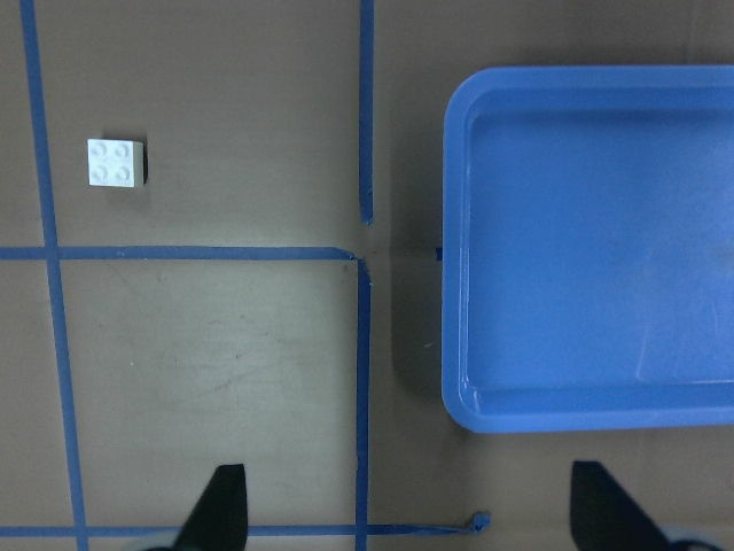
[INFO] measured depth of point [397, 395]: 43.6 cm
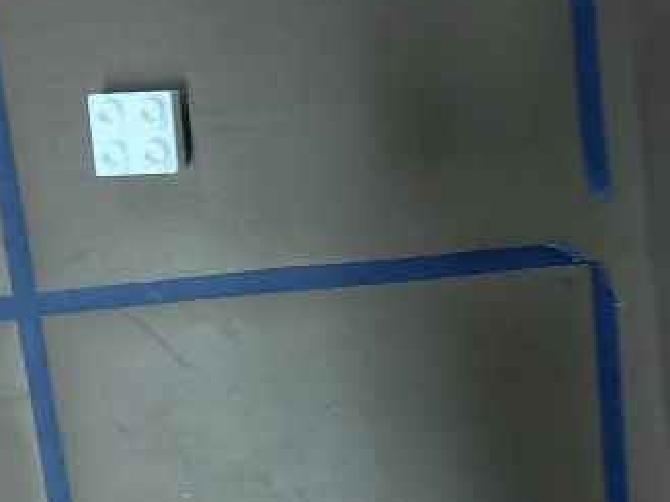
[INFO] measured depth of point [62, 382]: 39.4 cm
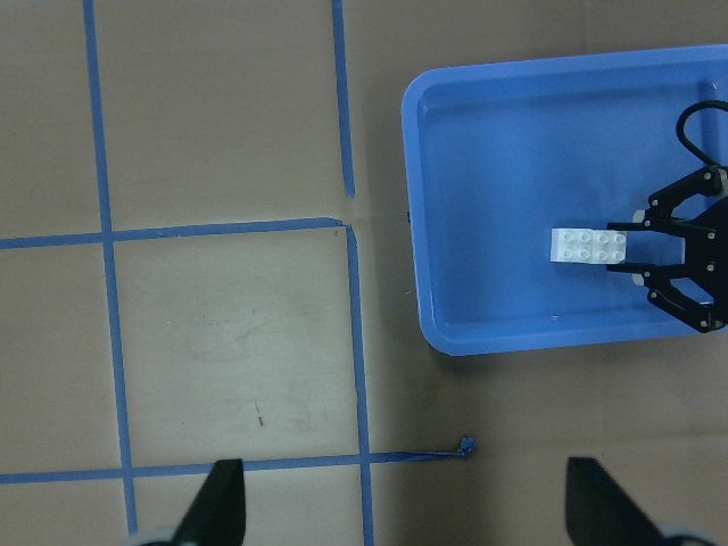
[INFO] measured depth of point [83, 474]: 53.5 cm
